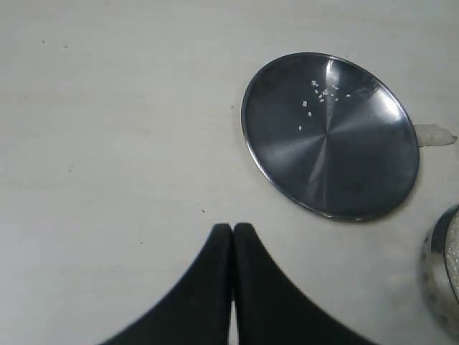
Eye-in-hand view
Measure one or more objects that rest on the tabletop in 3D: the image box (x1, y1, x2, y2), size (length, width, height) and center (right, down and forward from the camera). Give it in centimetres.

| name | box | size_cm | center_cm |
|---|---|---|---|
| dark metal plate | [242, 53, 420, 220] | [19.3, 18.7, 1.5] | [10.8, -4.4, 38.0] |

